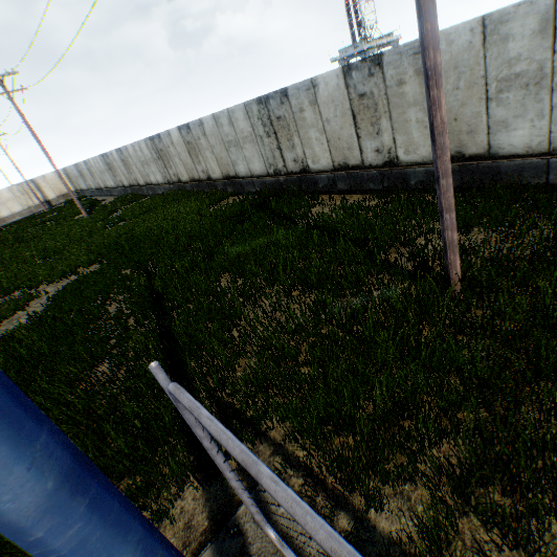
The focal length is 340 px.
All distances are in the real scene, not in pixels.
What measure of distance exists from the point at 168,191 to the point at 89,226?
16.3 feet

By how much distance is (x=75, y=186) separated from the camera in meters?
42.8

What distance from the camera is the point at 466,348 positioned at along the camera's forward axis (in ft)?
14.1

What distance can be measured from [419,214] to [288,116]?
6.31m

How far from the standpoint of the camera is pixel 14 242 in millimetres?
25218

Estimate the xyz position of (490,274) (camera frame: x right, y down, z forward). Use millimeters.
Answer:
(3492, -65, 5283)

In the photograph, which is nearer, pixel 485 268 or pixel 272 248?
pixel 485 268

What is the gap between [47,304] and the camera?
36.2 feet

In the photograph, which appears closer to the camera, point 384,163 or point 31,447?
point 31,447

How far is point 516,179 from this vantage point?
7439mm

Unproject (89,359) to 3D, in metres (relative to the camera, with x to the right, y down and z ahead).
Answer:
(-3.75, 1.61, 7.02)

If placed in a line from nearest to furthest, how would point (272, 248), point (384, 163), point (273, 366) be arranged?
point (273, 366), point (272, 248), point (384, 163)

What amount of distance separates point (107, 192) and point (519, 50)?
1381 inches

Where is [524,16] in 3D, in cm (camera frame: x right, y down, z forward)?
(466, -498, 590)

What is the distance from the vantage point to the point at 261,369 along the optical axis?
17.6 feet

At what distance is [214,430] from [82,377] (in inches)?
255

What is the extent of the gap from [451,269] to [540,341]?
5.47ft

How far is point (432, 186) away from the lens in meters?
9.04

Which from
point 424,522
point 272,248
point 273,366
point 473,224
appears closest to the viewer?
point 424,522

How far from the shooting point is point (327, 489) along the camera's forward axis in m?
3.58

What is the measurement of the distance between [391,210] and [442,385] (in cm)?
559

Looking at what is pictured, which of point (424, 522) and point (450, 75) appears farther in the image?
point (450, 75)

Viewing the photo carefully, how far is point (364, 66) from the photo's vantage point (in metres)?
8.63
